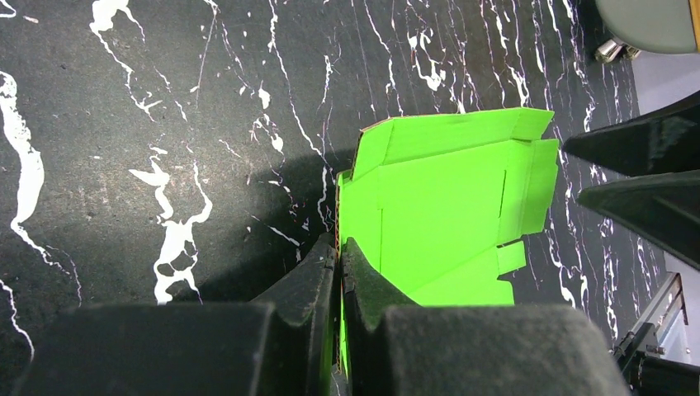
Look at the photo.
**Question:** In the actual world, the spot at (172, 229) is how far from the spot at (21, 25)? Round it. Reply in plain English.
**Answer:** Straight-line distance, the spot at (172, 229) to the spot at (21, 25): 8 cm.

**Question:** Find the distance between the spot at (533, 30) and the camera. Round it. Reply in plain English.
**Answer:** The camera sees the spot at (533, 30) at a depth of 36 cm.

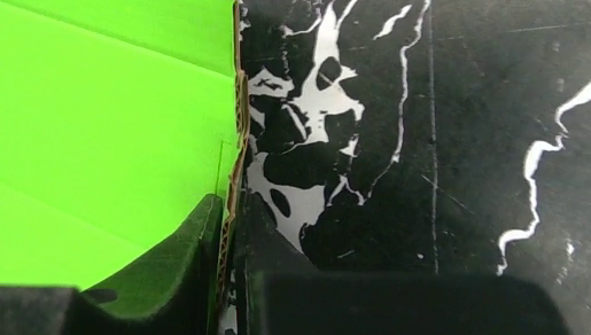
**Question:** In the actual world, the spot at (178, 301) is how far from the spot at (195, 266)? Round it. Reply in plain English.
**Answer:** Straight-line distance, the spot at (178, 301) to the spot at (195, 266): 2 cm.

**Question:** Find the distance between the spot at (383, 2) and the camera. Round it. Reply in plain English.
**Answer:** The camera sees the spot at (383, 2) at a depth of 14 cm.

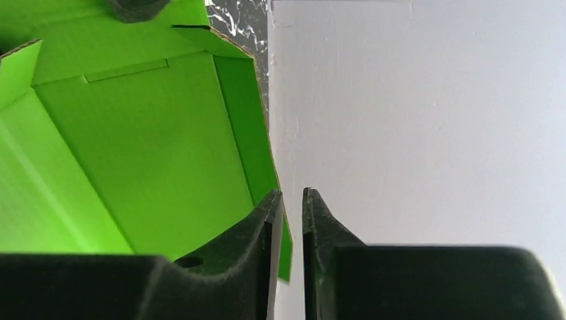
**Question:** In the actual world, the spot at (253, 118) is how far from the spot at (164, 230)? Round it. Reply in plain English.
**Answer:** Straight-line distance, the spot at (253, 118) to the spot at (164, 230): 10 cm.

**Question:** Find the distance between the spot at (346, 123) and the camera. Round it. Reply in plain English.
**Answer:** The camera sees the spot at (346, 123) at a depth of 61 cm.

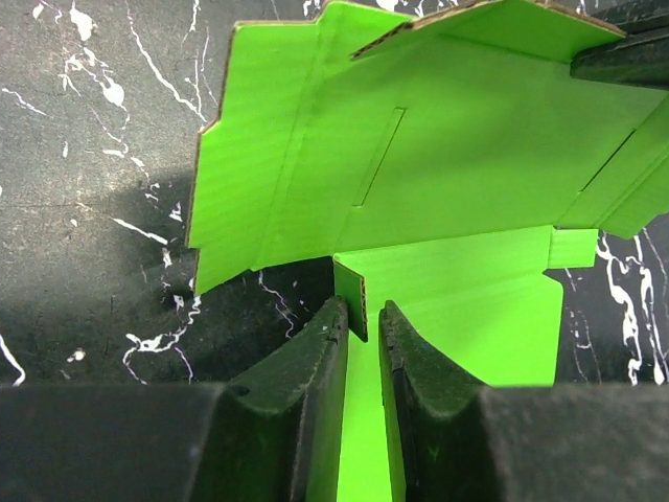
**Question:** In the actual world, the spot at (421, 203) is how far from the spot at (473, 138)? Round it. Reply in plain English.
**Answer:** Straight-line distance, the spot at (421, 203) to the spot at (473, 138): 3 cm.

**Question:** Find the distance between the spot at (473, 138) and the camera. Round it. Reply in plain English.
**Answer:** The camera sees the spot at (473, 138) at a depth of 14 cm.

